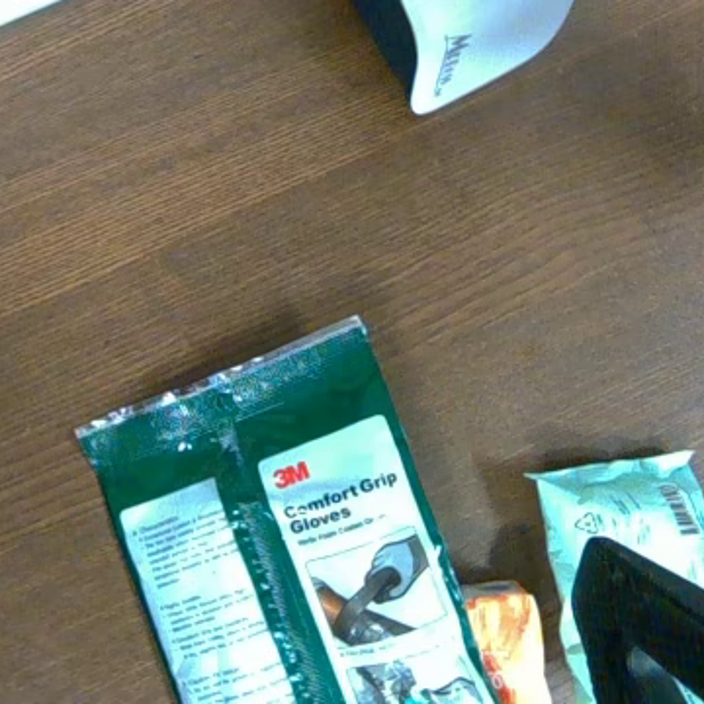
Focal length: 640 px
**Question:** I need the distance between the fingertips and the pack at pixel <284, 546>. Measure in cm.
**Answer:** ~18.4 centimetres.

